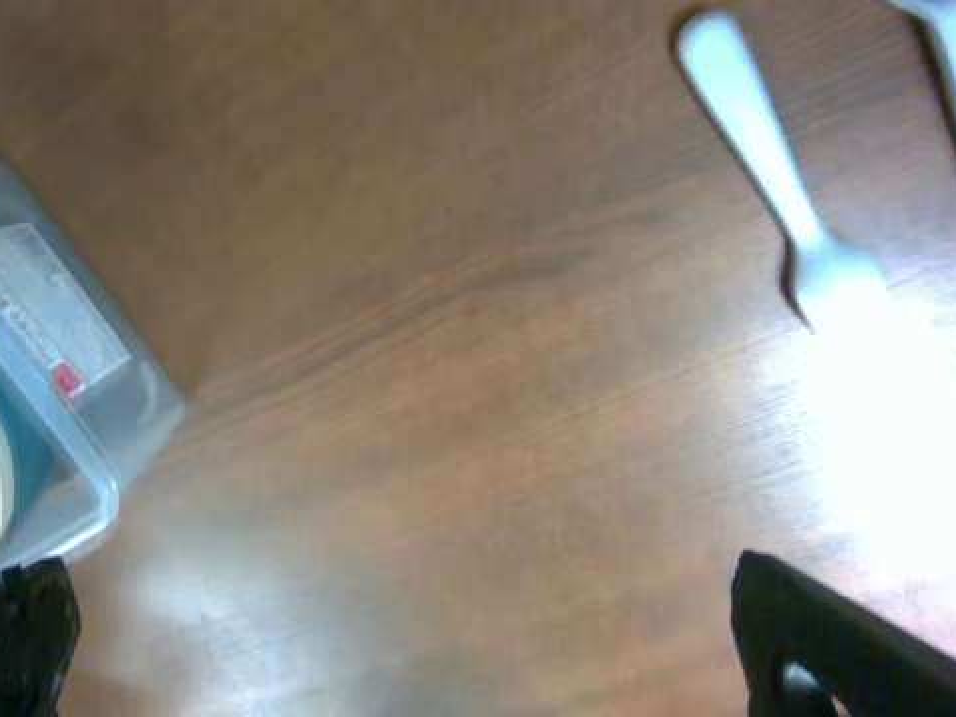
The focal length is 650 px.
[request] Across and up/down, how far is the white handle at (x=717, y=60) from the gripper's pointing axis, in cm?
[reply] Right by 13.3 cm, then up by 7.2 cm.
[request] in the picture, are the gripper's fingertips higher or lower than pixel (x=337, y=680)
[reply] Higher.
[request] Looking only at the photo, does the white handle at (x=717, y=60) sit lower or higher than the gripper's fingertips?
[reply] Higher.
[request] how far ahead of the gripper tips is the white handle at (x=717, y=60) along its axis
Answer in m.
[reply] Roughly 0.215 m.
